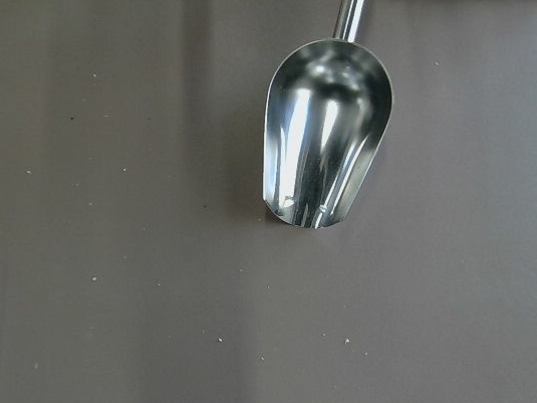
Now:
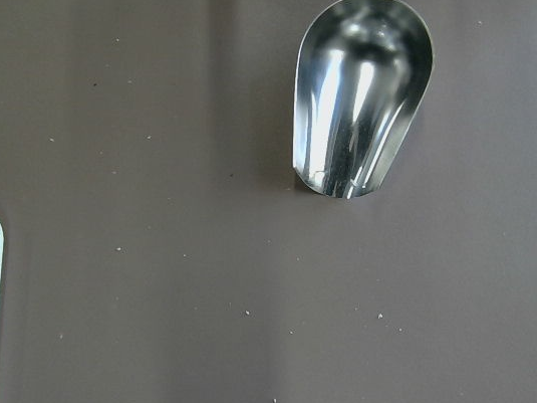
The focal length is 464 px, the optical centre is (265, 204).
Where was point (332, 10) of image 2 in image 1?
[299, 53]
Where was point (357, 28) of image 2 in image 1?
[323, 69]
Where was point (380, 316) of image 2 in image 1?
[347, 341]
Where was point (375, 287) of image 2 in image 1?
[343, 313]
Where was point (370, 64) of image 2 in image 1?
[335, 103]
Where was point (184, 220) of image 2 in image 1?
[158, 250]
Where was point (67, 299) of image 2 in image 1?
[42, 329]
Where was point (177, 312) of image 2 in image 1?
[151, 340]
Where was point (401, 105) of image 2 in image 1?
[364, 140]
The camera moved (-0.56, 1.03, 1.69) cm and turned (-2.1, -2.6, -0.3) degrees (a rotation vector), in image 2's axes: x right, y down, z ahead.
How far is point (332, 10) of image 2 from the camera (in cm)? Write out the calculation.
Same point in image 1: (299, 53)
Lens distortion: small
Without the rotation = (299, 53) rotated by (2.1, 2.6, 0.3) degrees = (322, 33)
Disparity in y = 33 − 10 = 23 px
Pixels from centre = 33 − 204 = -171 px
Depth = (focal length × move down − pixels from centre × move ahead) / disparity = (464 × 1.03 − (-171) × 1.69) / 23 = (477.92 − (-288.99)) / 23 = 766.91 / 23 = 33.3 cm
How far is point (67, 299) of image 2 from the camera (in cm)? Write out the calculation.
Same point in image 1: (42, 329)
Lens distortion: small
Without the rotation = (42, 329) rotated by (2.1, 2.6, 0.3) degrees = (69, 308)
Disparity in y = 308 − 299 = 9 px, too small to triangulate
Estimated depth ≈ 38.1 cm
